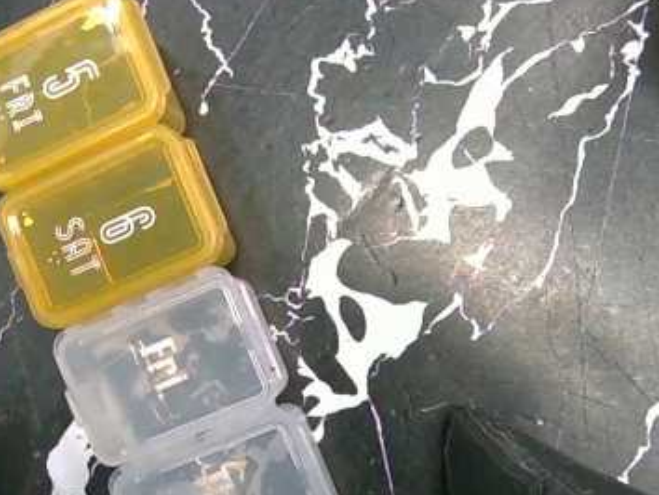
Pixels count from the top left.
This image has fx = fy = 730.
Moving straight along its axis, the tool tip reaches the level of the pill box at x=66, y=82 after 4.5 cm.
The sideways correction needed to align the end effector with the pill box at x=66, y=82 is 3.1 cm left.
